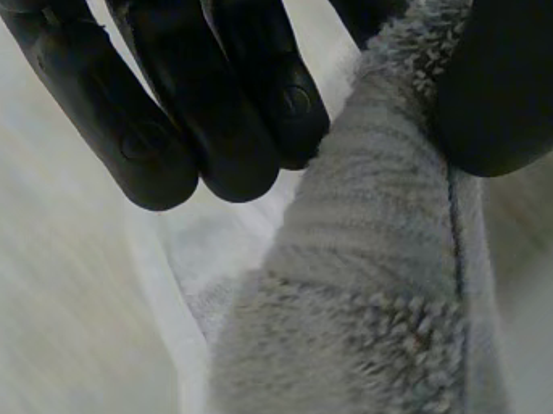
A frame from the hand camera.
What is the distance between the camera and the point at (81, 290) (mm)?
521 mm

What's the distance from my viewpoint to the point at (95, 376) (mm)?
525 mm

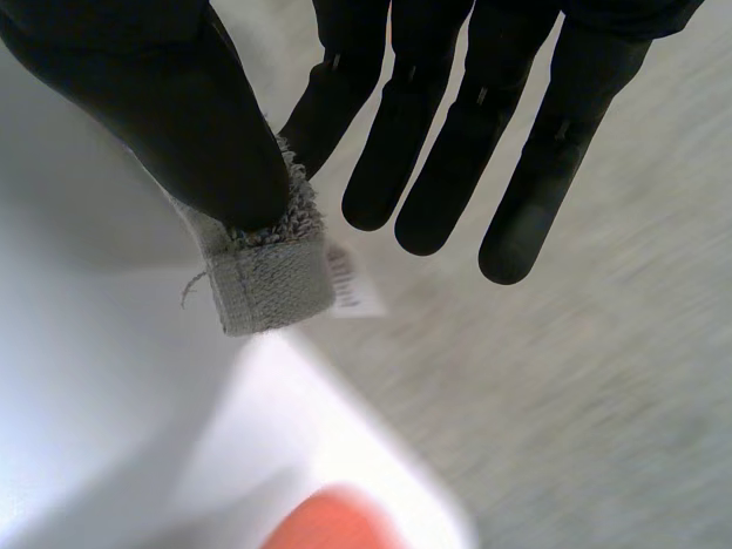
What is the distance between the camera and the point at (480, 529) (mm)?
583 mm

What's the distance from my viewpoint to the point at (530, 411) (mm)?
545 mm

